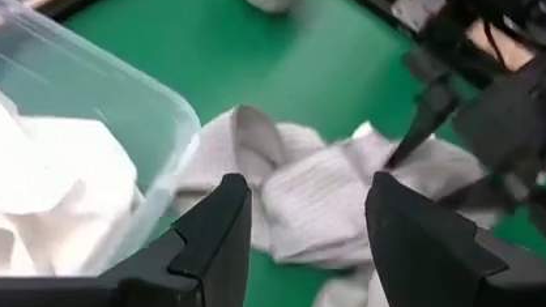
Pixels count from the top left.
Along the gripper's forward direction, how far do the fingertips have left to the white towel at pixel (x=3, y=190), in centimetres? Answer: 10.6 cm
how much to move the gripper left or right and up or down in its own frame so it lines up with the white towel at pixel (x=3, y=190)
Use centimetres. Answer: left: 15.5 cm; down: 5.8 cm
